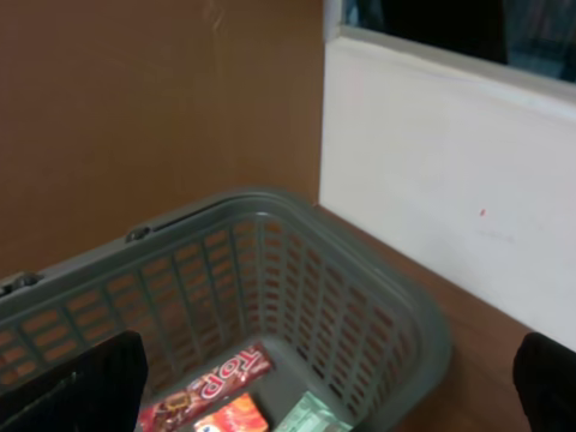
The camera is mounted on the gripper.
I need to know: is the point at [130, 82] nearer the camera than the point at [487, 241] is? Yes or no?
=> Yes.
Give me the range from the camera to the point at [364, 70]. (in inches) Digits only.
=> 26.1
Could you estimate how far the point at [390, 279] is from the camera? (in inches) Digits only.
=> 14.0
